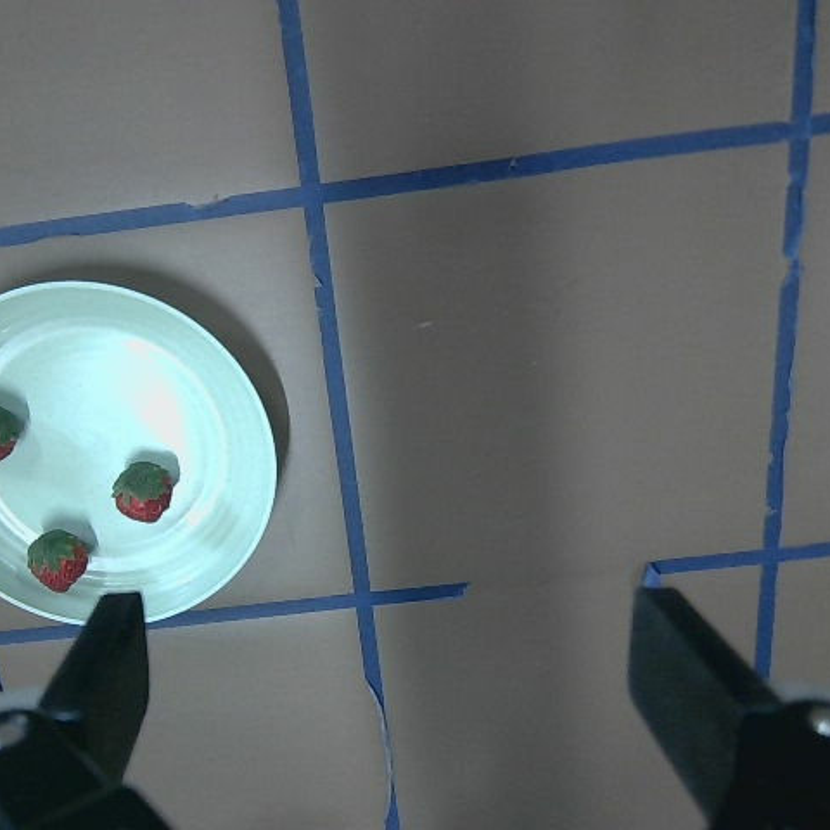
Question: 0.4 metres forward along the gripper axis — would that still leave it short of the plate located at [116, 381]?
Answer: No.

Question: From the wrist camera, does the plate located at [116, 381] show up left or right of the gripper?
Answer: Left.

